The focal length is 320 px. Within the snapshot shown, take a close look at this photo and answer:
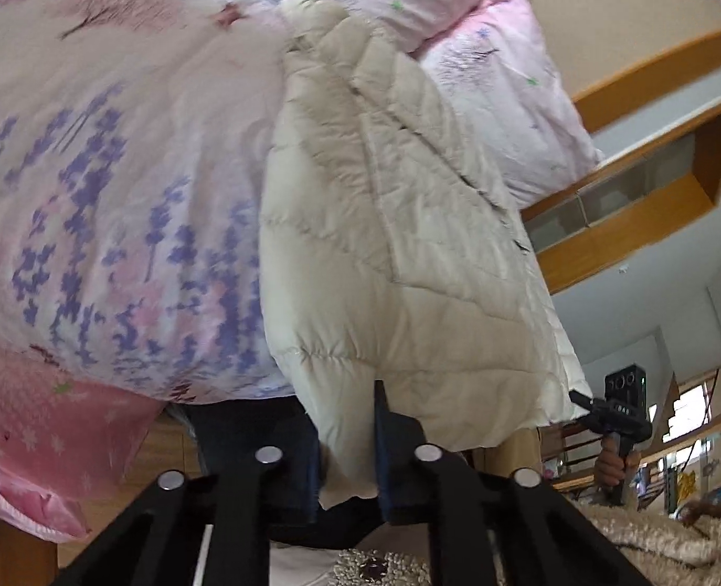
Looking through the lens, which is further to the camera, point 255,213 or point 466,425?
point 466,425

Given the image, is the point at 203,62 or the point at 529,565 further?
the point at 203,62

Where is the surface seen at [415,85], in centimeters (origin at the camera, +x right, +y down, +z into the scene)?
(6.5, -24.1, 31.5)

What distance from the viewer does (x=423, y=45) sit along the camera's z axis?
457 mm

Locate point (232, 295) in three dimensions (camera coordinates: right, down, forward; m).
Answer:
(-0.044, 0.001, 0.104)

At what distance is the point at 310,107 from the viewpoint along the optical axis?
0.16 meters

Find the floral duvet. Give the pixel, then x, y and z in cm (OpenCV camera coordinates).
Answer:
(89,190), at (-8.8, -3.6, 7.5)

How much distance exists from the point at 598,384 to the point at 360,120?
441.7 cm

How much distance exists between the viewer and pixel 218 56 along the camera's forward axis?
0.16 meters

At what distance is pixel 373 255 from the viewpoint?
14.9 cm

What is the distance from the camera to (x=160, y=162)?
10.1cm

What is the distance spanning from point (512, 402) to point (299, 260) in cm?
17.8

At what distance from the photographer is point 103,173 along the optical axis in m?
0.08

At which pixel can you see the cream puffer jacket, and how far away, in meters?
(394,243), 0.171 meters

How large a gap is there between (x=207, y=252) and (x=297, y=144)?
6.7cm

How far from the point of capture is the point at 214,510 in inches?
2.28

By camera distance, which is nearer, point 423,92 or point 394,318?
point 394,318

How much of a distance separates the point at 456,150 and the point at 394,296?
0.28m

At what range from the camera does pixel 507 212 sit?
45.0 centimetres

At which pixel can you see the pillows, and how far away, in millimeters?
[499,75], 471 millimeters
